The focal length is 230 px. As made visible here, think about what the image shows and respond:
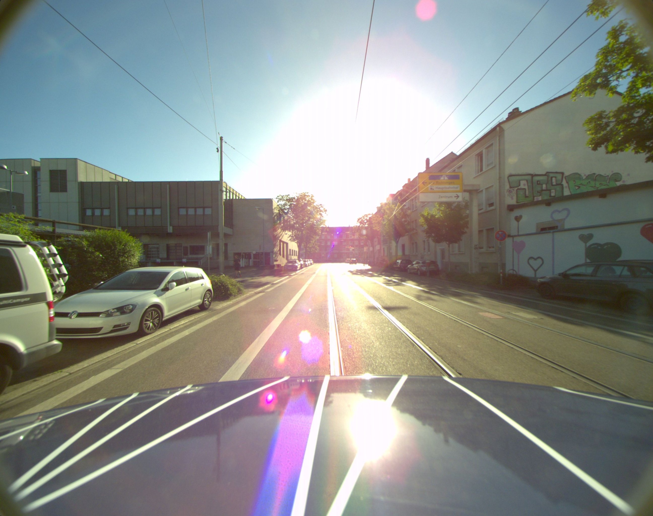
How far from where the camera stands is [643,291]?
6.14 meters

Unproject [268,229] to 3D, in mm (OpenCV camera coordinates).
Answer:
(-10071, -5252, 38924)

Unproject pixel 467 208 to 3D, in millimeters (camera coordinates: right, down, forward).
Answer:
(9777, -3616, 16066)

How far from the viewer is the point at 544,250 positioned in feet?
42.1

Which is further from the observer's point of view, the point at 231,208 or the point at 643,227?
the point at 231,208

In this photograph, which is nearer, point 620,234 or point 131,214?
point 620,234

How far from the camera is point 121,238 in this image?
9170 mm

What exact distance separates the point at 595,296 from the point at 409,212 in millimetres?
22994

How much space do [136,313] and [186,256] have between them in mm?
39713

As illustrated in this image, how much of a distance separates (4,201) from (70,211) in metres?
23.5

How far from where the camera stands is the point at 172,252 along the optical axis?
39383 millimetres

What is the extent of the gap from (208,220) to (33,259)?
35.4 metres

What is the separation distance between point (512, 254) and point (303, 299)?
47.3 feet

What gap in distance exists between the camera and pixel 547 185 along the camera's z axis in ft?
50.9

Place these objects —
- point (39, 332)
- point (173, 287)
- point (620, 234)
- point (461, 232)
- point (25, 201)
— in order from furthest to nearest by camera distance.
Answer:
1. point (25, 201)
2. point (461, 232)
3. point (620, 234)
4. point (173, 287)
5. point (39, 332)

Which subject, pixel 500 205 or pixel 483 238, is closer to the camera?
pixel 500 205

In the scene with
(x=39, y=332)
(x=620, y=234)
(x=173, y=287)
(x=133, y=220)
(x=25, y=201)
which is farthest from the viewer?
(x=133, y=220)

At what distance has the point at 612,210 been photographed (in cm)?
1003

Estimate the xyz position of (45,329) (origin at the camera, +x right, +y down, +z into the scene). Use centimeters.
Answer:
(-391, 96, 318)

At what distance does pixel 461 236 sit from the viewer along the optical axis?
17.0 m

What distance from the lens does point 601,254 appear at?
10.2 metres

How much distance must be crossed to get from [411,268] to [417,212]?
11433 mm

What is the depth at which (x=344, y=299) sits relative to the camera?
9.19m
